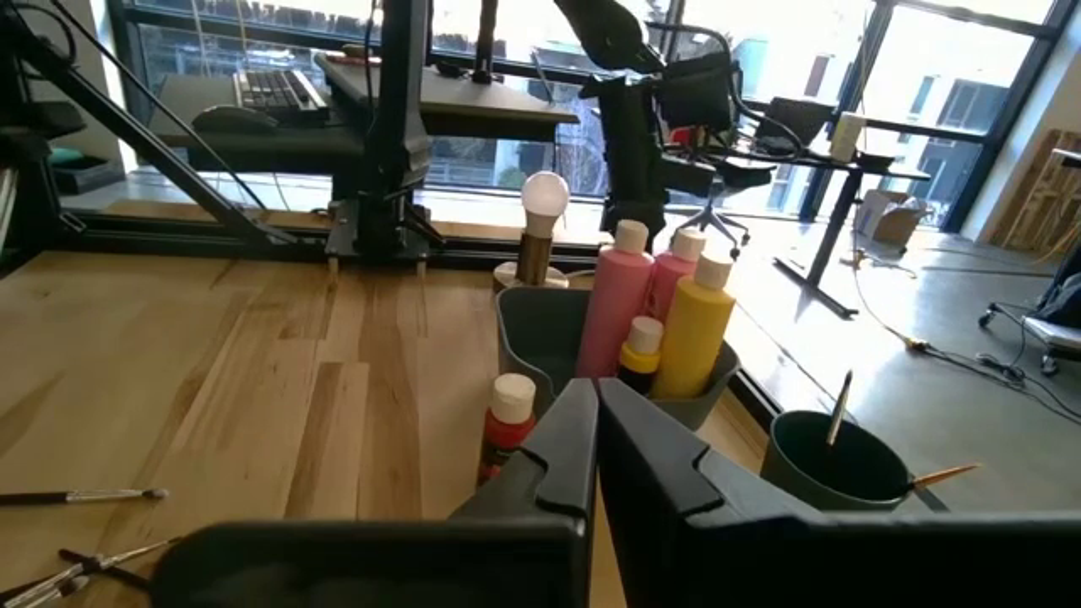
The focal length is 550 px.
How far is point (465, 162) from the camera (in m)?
3.415
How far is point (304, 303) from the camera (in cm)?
59.9
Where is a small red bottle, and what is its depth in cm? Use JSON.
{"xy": [509, 419], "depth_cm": 35.2}
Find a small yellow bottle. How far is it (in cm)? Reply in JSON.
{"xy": [700, 313], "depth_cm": 43.6}
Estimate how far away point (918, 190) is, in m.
4.484
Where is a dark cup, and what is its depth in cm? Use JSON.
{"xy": [850, 475], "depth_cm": 35.7}
